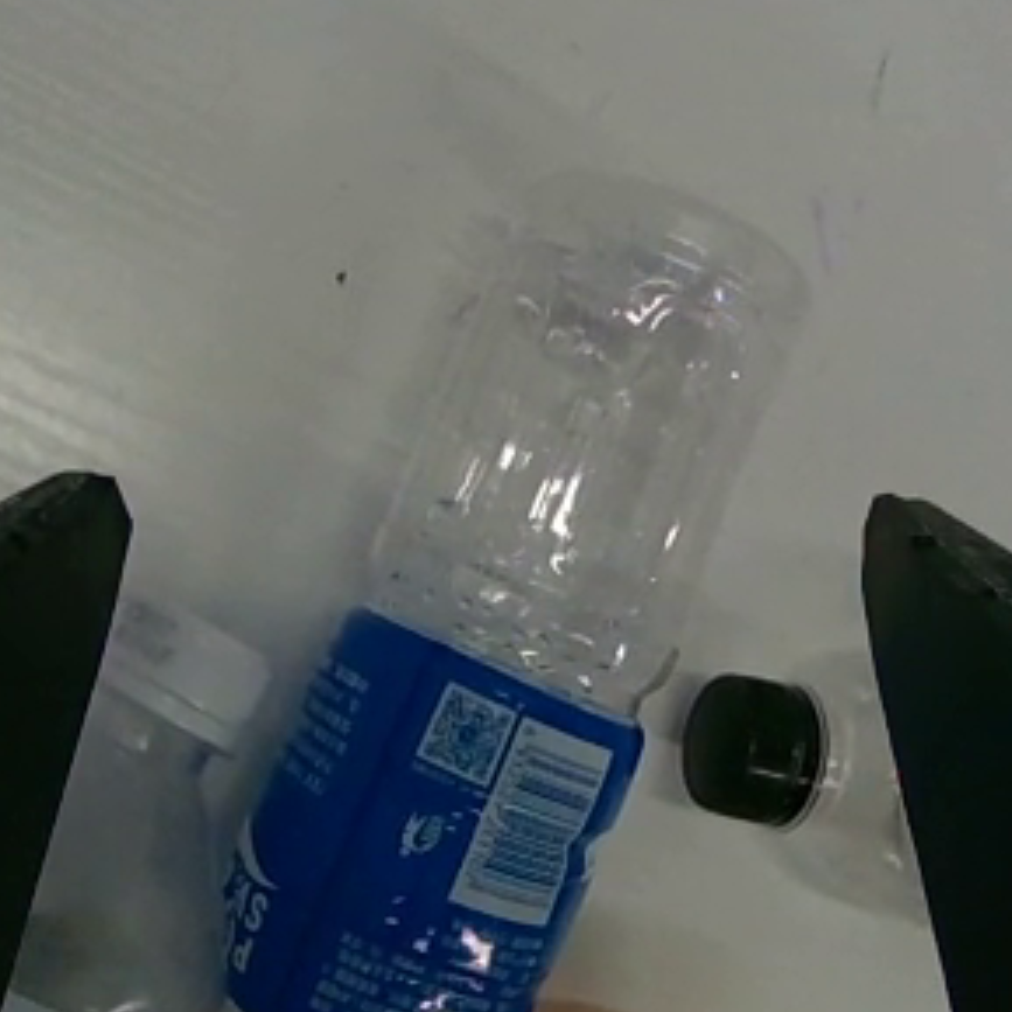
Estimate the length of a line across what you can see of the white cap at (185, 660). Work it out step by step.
Real size ~ 1.6 cm
Opposite edges: (155, 713), (206, 626)
Size in pixels = sqrt((206 - 155)**2 + (713 - 626)**2) = 101 px
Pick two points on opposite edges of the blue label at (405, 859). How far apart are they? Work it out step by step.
Real size ~ 5.8 cm
Opposite edges: (263, 797), (564, 929)
Size in pixels = sqrt((564 - 263)**2 + (929 - 797)**2) = 329 px
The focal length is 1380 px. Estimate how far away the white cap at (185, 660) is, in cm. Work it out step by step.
Depth = focal length * real size / size in pixels = 1380 * 1.6 / 101 = 21.9 cm
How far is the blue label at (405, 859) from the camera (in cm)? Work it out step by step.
Depth = focal length * real size / size in pixels = 1380 * 5.8 / 329 = 24.3 cm
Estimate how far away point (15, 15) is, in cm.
27.2
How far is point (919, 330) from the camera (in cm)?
35.4
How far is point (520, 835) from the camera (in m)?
0.234
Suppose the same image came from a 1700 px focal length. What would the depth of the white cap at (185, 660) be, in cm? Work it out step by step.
Depth = focal length * real size / size in pixels = 1700 * 1.6 / 101 = 26.9 cm
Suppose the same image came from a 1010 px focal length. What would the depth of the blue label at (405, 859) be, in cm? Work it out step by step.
Depth = focal length * real size / size in pixels = 1010 * 5.8 / 329 = 17.8 cm
